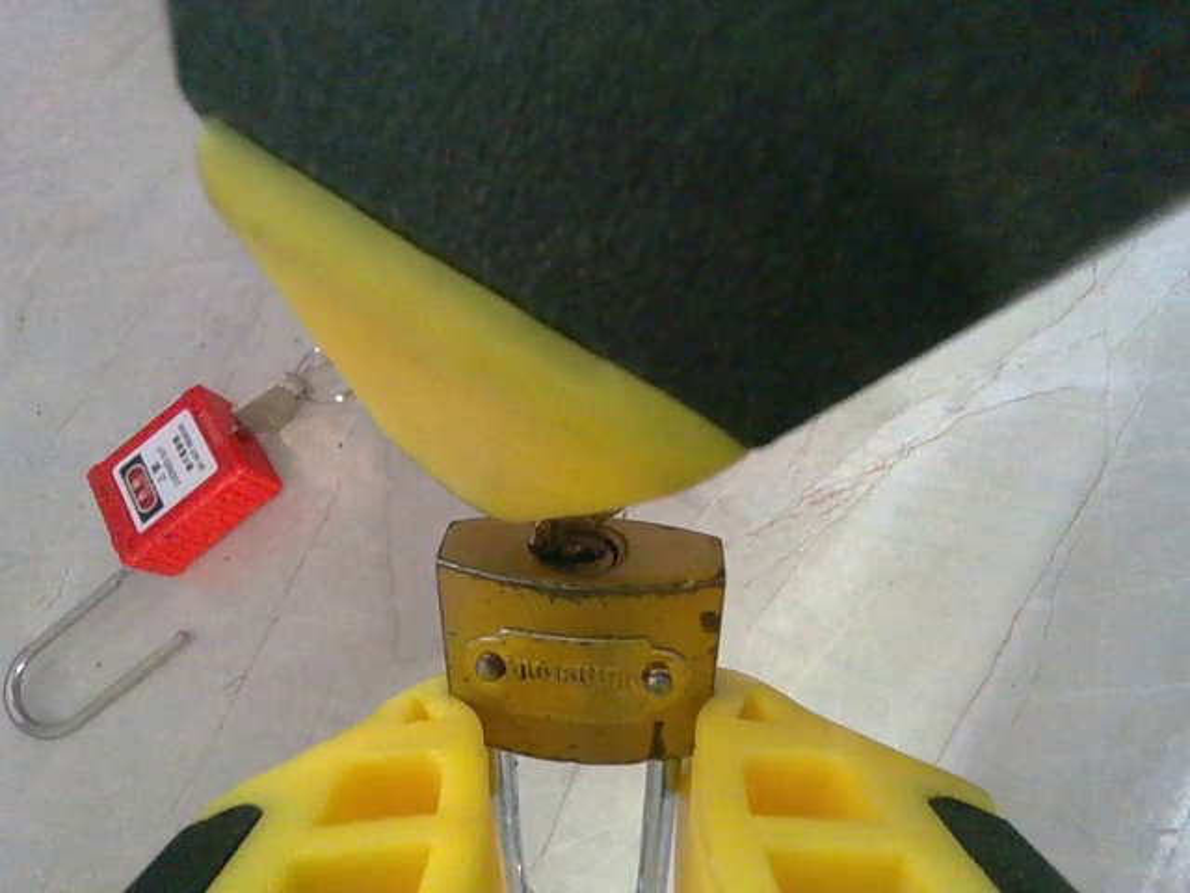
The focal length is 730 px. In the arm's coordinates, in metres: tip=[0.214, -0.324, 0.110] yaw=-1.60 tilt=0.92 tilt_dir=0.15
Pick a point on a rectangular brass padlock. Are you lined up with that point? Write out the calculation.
Rectangular brass padlock: pixel (581, 642)
Where the gripper would land if lowered straight down: (590, 725)
Offset right in the image ~ 0.005 m
Offset up in the image ~ 0.006 m
Image right, in the arm's axes = (cos(yaw), sin(yaw)) = (cos(-1.60), sin(-1.60)) = (-0.029, -1.000)
Image up, in the arm's axes = (-sin(yaw), cos(yaw)) = (1.000, -0.029)
Move = offset right * image right + offset up * image up = 0.005 * (-0.029, -1.000) + 0.006 * (1.000, -0.029) = (0.006, -0.005) m
New position = tip + move = (0.214, -0.324) + (0.006, -0.005) = (0.220, -0.329) m
Distance to move = sqrt(0.006**2 + (-0.005)**2) = 0.008 m
Lined up (within 0.02 m)? 0.008 < 0.02, so yes
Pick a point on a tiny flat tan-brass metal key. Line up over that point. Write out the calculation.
Tiny flat tan-brass metal key: pixel (573, 540)
Where the gripper would land if lowered straight down: (590, 725)
Offset right in the image ~ 0.005 m (measured in the arm's xy plane; from this camera angle, the point appears left of the landing spot)
Offset up in the image ~ 0.016 m
Image right, in the arm's axes = (cos(yaw), sin(yaw)) = (cos(-1.60), sin(-1.60)) = (-0.029, -1.000)
Image up, in the arm's axes = (-sin(yaw), cos(yaw)) = (1.000, -0.029)
Move = offset right * image right + offset up * image up = 0.005 * (-0.029, -1.000) + 0.016 * (1.000, -0.029) = (0.016, -0.005) m
New position = tip + move = (0.214, -0.324) + (0.016, -0.005) = (0.230, -0.329) m
Distance to move = sqrt(0.016**2 + (-0.005)**2) = 0.017 m
Lined up to begin with (within 0.02 m)? 0.017 < 0.02, so yes
